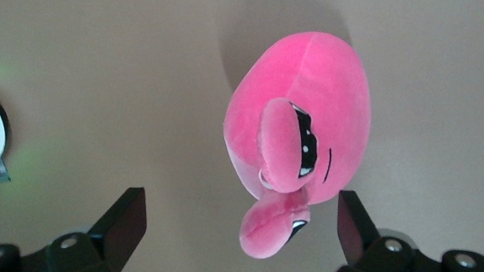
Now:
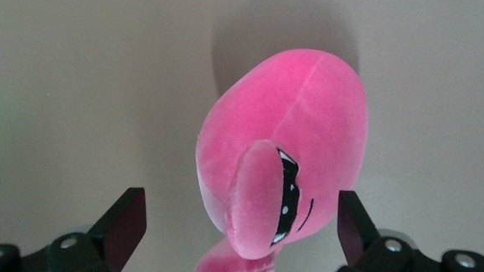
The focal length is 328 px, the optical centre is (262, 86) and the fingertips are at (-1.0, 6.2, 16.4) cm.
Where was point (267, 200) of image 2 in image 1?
[288, 137]
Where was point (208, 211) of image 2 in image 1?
[243, 181]
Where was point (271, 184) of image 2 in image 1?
[289, 124]
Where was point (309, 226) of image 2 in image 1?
[332, 176]
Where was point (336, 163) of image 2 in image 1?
[345, 116]
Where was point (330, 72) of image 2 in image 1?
[324, 44]
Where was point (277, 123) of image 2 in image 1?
[287, 90]
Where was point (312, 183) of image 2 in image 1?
[326, 134]
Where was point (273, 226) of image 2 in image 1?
[297, 158]
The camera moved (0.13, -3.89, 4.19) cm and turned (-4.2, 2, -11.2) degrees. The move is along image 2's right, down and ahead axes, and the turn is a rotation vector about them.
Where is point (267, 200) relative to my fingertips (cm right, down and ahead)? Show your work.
Same point in image 1: (288, 137)
Lens distortion: small
With the camera's turn undone = (288, 137) rotated by (4.2, -2, 11.2) degrees = (268, 116)
Parallax in y = 116 - 200 = -84 px
Pixels from centre = 116 - 86 = 30 px
Depth = (focal length × move down - pixels from centre × move ahead) / parallax = (328 × (-3.89) - 30 × 4.19) / (-84) = (-1275.92 - 125.7) / (-84) = -1401.62 / (-84) = 16.7 cm
Right of the camera = (x - centre x) × depth / focal length = (267 - 262) × 16.7 / 328 = 0.3 cm
Down from the camera = (y - centre y) × depth / focal length = (200 - 86) × 16.7 / 328 = 5.8 cm
From the fingertips = (right, down, depth) - fingertips = (0.3, 5.8, 16.7) - (-1.0, 6.2, 16.4) = (1.3, -0.4, 0.3) cm
Would the fingertips close on that exact spot? yes
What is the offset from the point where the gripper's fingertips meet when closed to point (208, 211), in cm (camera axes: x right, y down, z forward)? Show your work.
Same point in image 1: (243, 181)
Lens distortion: small
With the camera's turn undone = (243, 181) rotated by (4.2, -2, 11.2) degrees = (216, 149)
Parallax in y = 149 - 211 = -62 px
Pixels from centre = 149 - 86 = 63 px
Depth = (focal length × move down - pixels from centre × move ahead) / parallax = (328 × (-3.89) - 63 × 4.19) / (-62) = (-1275.92 - 263.97) / (-62) = -1539.89 / (-62) = 24.8 cm
Right of the camera = (x - centre x) × depth / focal length = (208 - 262) × 24.8 / 328 = -4.1 cm
Down from the camera = (y - centre y) × depth / focal length = (211 - 86) × 24.8 / 328 = 9.5 cm
From the fingertips = (right, down, depth) - fingertips = (-4.1, 9.5, 24.8) - (-1.0, 6.2, 16.4) = (-3.1, 3.3, 8.4) cm
Would the fingertips close on that exact spot? no
